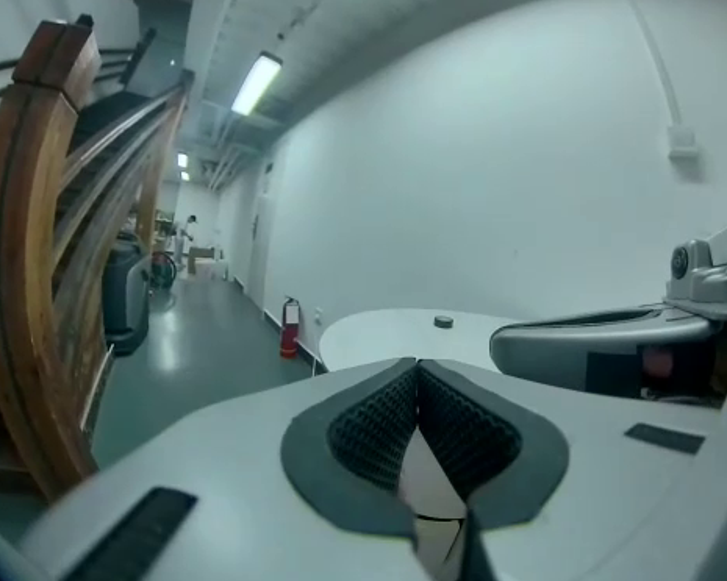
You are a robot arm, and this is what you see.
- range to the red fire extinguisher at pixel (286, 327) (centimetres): 182
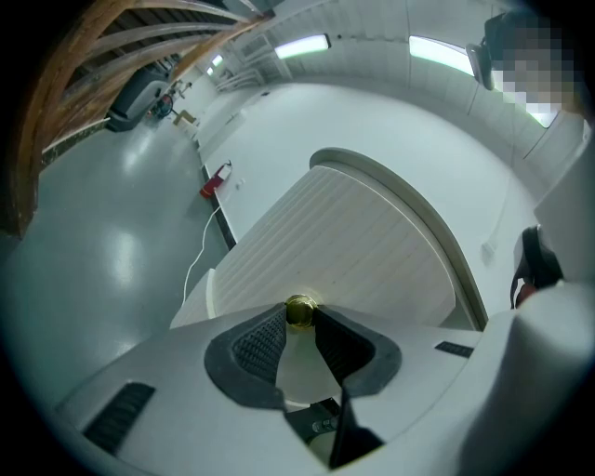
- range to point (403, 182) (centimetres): 14
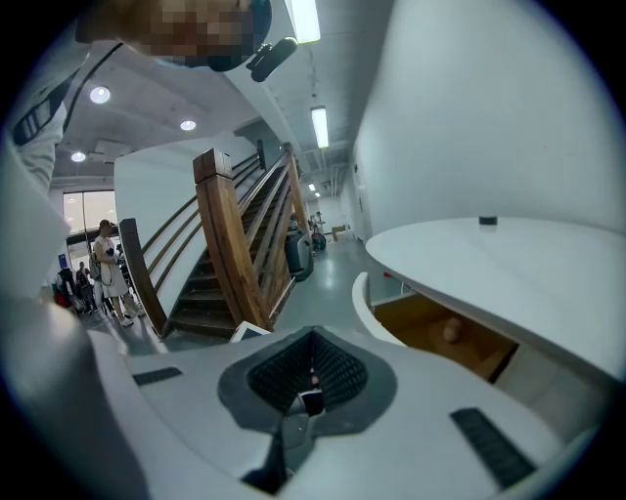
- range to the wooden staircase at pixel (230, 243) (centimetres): 67
